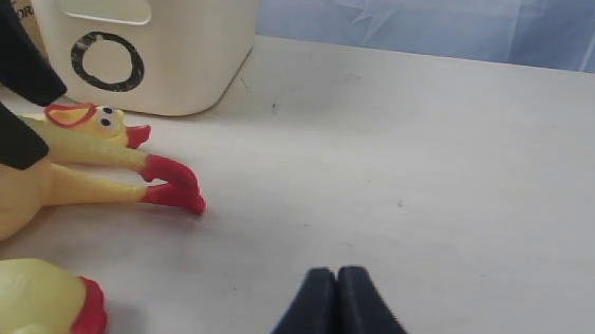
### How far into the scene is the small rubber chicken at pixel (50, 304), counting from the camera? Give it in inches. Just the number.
10.8

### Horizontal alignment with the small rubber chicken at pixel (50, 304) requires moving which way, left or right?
left

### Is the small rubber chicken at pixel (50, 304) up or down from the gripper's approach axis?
down

